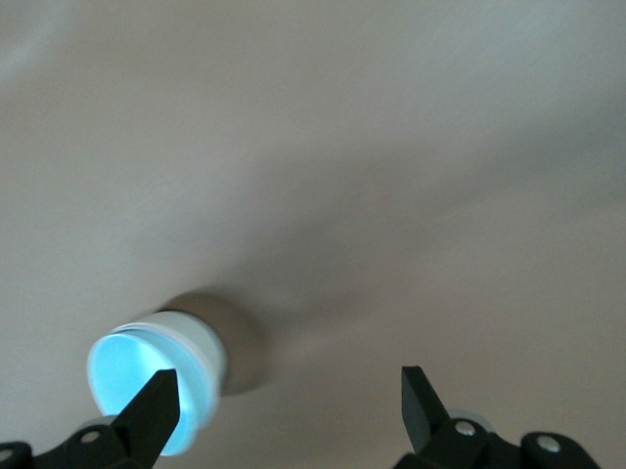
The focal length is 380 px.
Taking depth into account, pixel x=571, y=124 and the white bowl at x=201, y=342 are 0.341 meters apart.
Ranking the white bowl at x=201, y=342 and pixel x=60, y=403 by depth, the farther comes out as pixel x=60, y=403.
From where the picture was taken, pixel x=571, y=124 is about 0.262 meters away.
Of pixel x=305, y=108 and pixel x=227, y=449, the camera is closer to pixel x=305, y=108.
